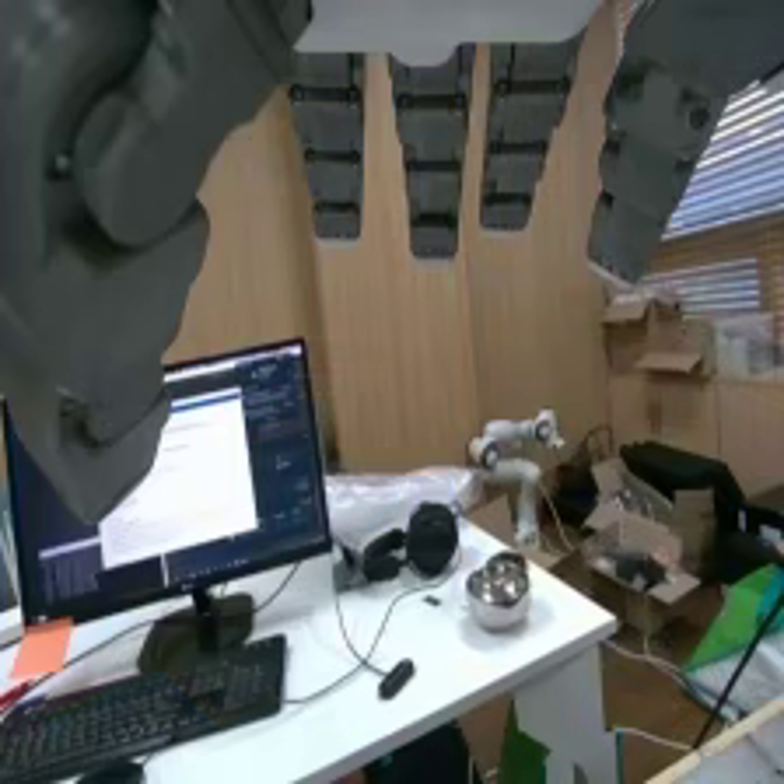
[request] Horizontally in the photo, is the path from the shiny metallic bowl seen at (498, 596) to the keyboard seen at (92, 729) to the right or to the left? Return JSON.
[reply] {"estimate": "left"}
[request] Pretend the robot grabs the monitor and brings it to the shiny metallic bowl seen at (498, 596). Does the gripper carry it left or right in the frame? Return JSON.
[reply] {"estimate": "right"}
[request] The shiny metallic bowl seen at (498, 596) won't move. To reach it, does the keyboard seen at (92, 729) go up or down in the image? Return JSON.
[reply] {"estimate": "up"}
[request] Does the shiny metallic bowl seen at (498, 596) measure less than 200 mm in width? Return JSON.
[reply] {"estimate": true}
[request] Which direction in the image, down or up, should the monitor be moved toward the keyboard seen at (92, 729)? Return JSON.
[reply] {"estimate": "down"}
